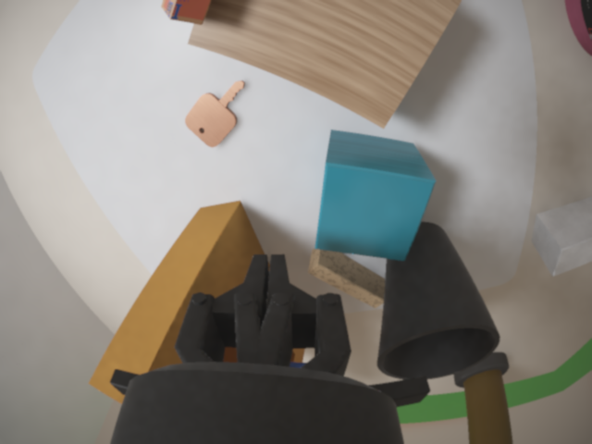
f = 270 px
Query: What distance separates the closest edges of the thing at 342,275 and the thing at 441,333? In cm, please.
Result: 1.3
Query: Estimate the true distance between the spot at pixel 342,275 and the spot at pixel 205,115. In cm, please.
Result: 13.7
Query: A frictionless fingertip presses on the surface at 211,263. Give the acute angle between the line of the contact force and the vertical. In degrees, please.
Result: 90
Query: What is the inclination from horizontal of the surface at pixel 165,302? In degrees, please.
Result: 90
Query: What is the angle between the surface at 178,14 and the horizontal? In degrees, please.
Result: 40
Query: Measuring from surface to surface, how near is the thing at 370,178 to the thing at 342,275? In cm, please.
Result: 3.4
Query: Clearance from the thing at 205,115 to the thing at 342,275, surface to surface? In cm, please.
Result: 9.7
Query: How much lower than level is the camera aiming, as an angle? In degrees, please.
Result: 52
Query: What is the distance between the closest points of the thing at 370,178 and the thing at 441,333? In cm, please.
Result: 1.0
